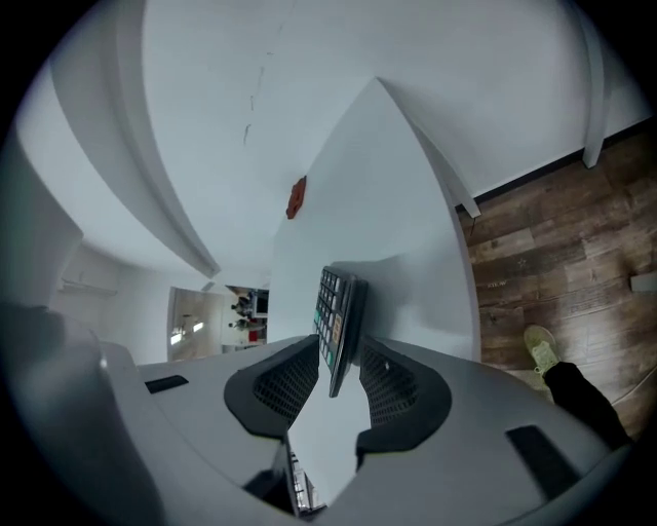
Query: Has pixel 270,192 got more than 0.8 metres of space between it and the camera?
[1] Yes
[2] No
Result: 2
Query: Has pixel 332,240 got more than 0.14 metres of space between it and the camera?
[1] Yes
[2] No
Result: 1
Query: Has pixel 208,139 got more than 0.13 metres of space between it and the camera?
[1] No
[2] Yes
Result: 2
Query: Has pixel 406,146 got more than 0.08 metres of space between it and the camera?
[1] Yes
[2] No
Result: 1
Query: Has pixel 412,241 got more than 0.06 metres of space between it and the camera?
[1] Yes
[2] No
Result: 1
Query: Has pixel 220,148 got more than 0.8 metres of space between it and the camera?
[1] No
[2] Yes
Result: 1
